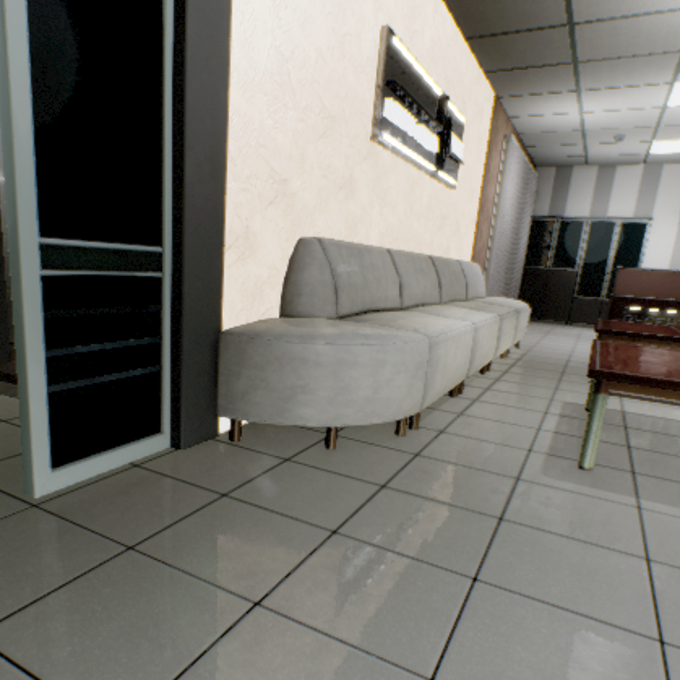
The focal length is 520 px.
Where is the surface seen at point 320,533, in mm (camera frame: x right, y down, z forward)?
(-74, 704, 1817)

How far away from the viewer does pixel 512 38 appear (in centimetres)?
579

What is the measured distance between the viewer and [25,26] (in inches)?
66.5

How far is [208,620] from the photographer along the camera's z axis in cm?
129

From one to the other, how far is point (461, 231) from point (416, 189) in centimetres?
206

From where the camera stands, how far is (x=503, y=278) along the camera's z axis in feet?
32.3

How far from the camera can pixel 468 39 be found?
5.87 m

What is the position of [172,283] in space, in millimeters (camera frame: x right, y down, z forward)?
(-783, -255, 2396)

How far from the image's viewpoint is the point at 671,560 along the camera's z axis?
1887mm

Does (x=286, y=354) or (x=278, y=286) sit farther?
(x=278, y=286)

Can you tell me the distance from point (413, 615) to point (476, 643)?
0.18 metres

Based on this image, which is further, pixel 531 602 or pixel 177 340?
pixel 177 340

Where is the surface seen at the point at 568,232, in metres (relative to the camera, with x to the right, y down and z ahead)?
(4.69, -2.14, 11.49)

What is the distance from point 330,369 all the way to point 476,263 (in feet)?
18.0

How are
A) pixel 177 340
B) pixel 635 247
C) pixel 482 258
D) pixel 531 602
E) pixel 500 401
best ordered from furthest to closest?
pixel 635 247 → pixel 482 258 → pixel 500 401 → pixel 177 340 → pixel 531 602

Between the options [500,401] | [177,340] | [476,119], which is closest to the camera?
[177,340]

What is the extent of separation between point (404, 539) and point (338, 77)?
2928 millimetres

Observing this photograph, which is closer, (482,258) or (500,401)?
(500,401)

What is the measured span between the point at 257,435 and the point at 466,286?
4358 mm

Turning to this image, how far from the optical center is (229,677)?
111cm

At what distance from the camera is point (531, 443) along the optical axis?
10.2ft

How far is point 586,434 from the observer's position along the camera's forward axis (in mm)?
2729

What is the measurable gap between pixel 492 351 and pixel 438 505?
122 inches
